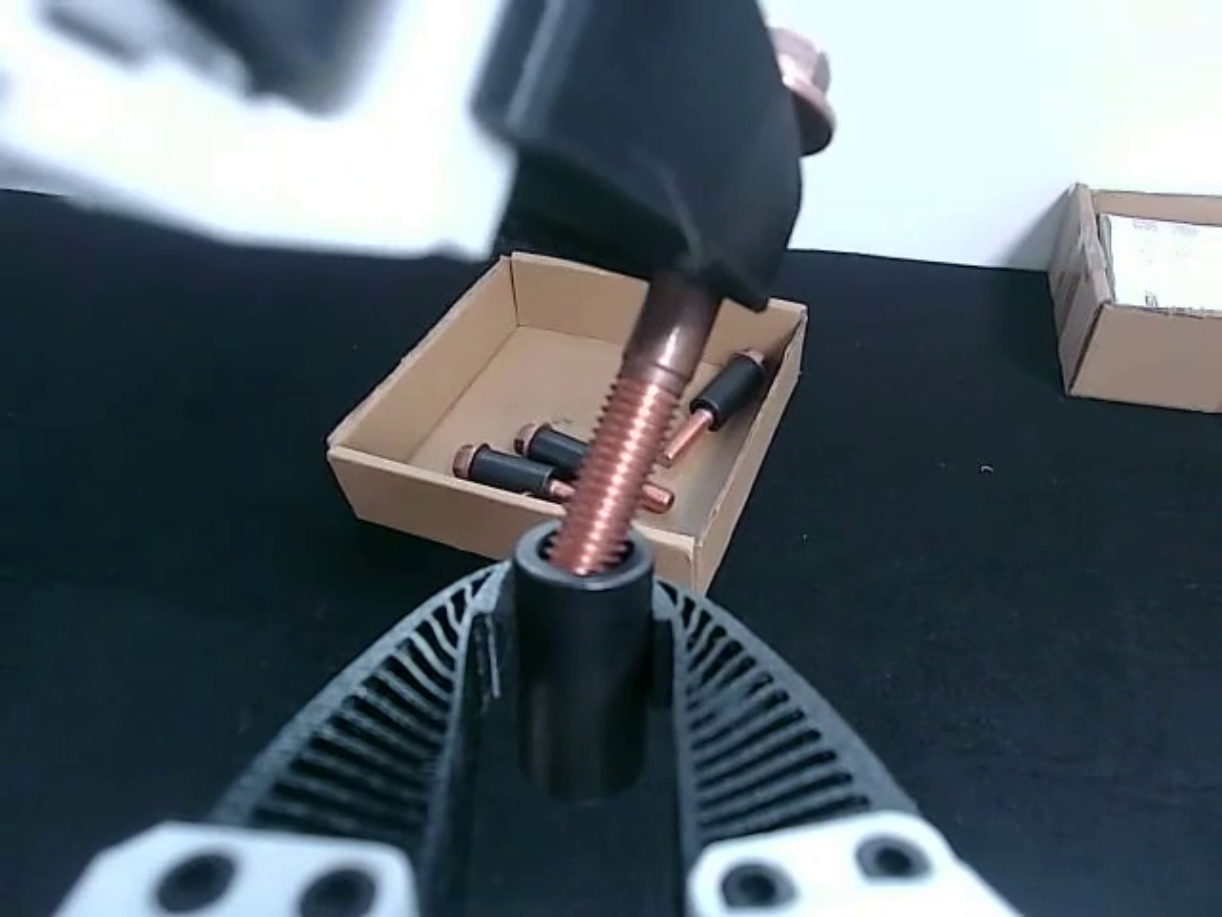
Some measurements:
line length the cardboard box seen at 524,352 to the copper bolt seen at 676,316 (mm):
341
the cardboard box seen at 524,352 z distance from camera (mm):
454
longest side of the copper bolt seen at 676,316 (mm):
42
